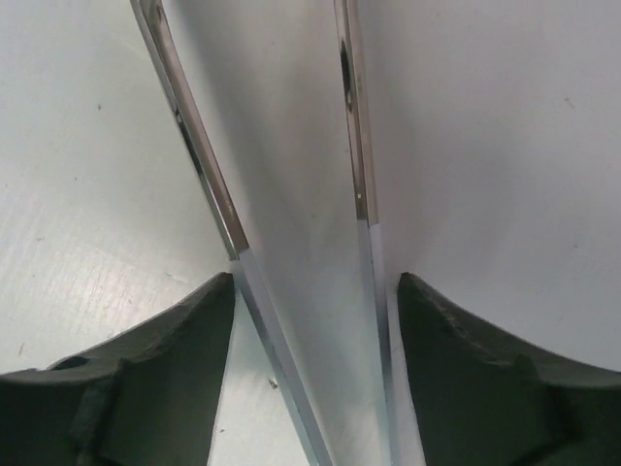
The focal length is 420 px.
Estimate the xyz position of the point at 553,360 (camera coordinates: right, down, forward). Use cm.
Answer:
(4.6, 2.4, 7.8)

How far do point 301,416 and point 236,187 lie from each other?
8.9 centimetres

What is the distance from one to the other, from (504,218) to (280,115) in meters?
0.09

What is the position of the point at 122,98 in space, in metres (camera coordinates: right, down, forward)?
(-0.066, -0.047, 0.148)

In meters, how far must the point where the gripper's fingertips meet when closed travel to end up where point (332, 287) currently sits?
0.007

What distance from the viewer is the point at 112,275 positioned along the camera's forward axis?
0.15 meters

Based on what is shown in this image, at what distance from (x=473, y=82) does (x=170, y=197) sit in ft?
0.38

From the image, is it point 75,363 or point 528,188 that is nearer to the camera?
point 75,363

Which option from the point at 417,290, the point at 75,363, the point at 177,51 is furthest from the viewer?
the point at 177,51

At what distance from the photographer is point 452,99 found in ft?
0.47

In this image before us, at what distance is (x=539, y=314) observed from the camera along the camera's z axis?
5.95 inches

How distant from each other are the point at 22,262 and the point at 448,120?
6.40 inches

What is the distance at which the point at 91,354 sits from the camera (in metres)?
0.08

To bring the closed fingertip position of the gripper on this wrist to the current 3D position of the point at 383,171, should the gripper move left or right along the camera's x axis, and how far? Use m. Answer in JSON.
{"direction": "right", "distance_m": 0.023}

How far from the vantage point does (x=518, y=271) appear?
0.15 m

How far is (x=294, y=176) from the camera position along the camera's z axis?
0.15 m

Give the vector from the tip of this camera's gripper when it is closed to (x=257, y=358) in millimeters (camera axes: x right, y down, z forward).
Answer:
(-22, 30, 7)

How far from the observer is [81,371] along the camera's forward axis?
0.210 ft

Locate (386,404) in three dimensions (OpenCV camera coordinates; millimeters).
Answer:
(29, 65, 157)

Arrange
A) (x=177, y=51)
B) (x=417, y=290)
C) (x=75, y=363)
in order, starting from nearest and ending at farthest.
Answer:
(x=75, y=363) < (x=417, y=290) < (x=177, y=51)

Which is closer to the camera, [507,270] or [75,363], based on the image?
[75,363]

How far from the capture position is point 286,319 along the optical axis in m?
0.15

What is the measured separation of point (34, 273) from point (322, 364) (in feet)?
0.37

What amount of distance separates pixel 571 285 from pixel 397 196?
73mm

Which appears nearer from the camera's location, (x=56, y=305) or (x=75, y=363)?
(x=75, y=363)

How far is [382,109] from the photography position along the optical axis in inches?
5.73

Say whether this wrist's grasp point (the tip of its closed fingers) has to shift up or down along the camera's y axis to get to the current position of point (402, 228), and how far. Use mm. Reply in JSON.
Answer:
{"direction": "up", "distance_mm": 19}
